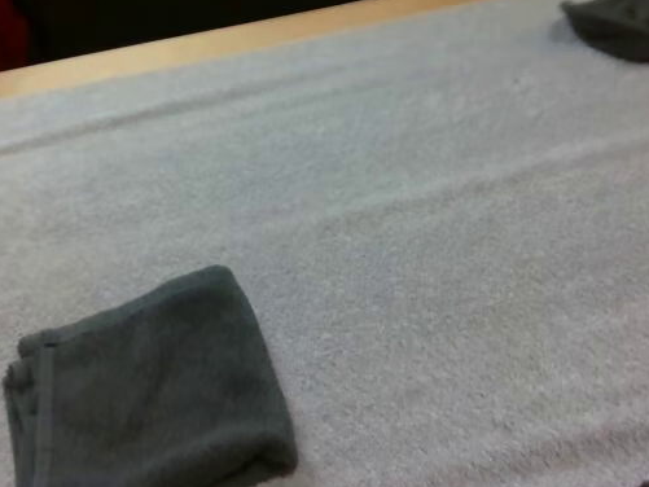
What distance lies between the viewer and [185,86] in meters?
0.630

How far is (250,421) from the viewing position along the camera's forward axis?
1.349 feet

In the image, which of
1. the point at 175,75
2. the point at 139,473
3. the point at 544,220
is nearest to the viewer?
the point at 139,473

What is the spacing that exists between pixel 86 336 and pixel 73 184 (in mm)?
150

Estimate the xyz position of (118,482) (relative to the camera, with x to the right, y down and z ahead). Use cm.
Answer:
(-10.2, 11.9, 40.0)

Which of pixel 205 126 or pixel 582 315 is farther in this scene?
pixel 205 126

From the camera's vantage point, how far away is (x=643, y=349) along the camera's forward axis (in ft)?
1.404

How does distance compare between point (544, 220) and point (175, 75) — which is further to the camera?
point (175, 75)

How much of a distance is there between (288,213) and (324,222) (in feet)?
0.088

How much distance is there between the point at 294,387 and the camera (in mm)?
435

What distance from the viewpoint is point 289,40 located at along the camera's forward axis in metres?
0.650

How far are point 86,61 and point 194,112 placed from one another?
0.421ft

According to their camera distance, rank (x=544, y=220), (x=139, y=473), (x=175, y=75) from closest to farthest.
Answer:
1. (x=139, y=473)
2. (x=544, y=220)
3. (x=175, y=75)

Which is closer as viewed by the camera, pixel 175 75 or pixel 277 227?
pixel 277 227

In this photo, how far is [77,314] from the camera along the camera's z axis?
0.492m

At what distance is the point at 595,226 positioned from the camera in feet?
1.595

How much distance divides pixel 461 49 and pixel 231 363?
33.5 cm

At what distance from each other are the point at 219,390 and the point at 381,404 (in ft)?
0.286

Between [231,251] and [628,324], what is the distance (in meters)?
0.245

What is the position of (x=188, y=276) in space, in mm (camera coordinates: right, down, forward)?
(-82, 20, 479)

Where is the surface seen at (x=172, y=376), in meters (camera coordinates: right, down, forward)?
(-0.083, 0.073, 0.437)

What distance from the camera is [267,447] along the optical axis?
401 mm

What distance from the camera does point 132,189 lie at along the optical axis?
56.1 centimetres
